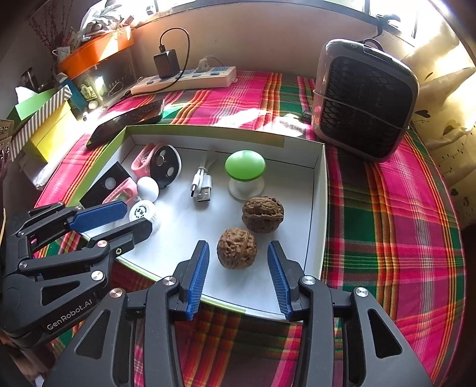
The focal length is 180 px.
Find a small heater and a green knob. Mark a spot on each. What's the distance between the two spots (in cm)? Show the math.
Small heater: at (366, 93), depth ≈ 12.2 cm
Green knob: at (243, 165), depth ≈ 14.4 cm
Difference across the image ≈ 14.2 cm
Depth difference = 14.4 - 12.2 = 2.2 cm
Distance = √(difference across the image² + depth difference²) = √(14.2² + 2.2²) = 14.4 cm
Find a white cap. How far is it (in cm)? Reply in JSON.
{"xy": [144, 208], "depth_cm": 14.4}
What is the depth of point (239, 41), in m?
0.328
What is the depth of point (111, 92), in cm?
38.7
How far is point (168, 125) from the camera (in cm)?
18.2
